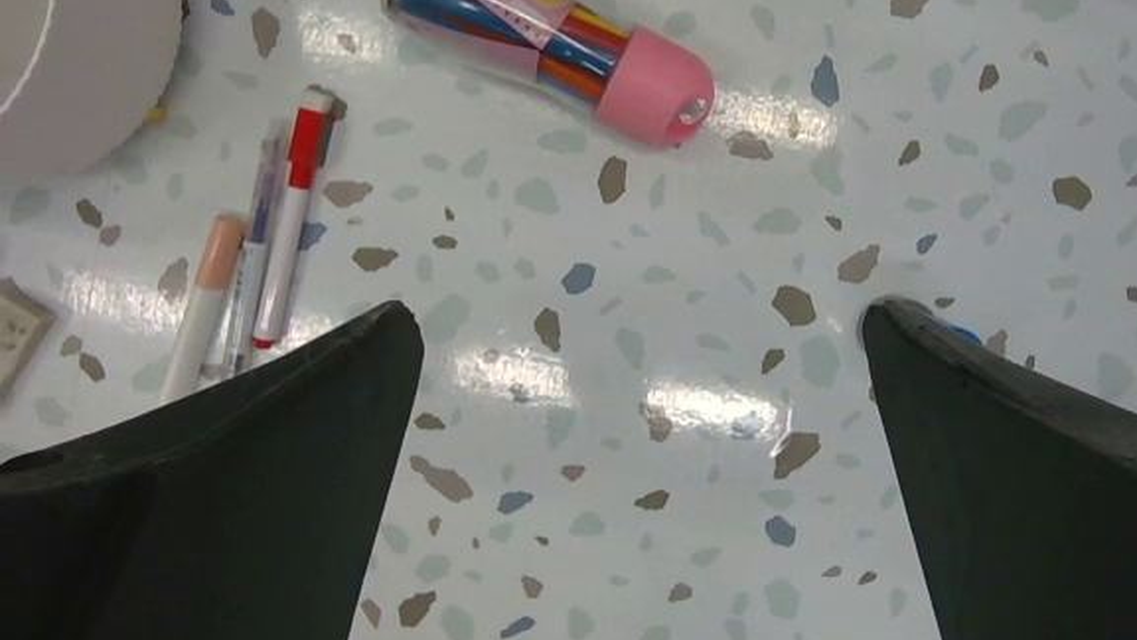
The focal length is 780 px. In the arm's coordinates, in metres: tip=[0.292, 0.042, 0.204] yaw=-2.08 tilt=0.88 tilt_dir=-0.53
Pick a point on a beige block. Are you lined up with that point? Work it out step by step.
Beige block: pixel (16, 326)
Where the gripper would land if lowered vertically: (630, 257)
Gap right in the picture ≈ -0.257 m
Gap up in the picture ≈ -0.029 m
Picture right, in the arm's axes = (cos(yaw), sin(yaw)) = (cos(-2.08), sin(-2.08)) = (-0.487, -0.873)
Picture up, in the arm's axes = (-sin(yaw), cos(yaw)) = (0.873, -0.487)
Move = gap right × picture right + gap up × picture up = -0.257 × (-0.487, -0.873) + (-0.029) × (0.873, -0.487) = (0.100, 0.238) m
Goal = tip + move = (0.292, 0.042) + (0.100, 0.238) = (0.392, 0.280) m
Distance to move = √(0.100² + 0.238²) = 0.258 m
Lined up (within 0.02 m)? 0.258 ≥ 0.02, so no
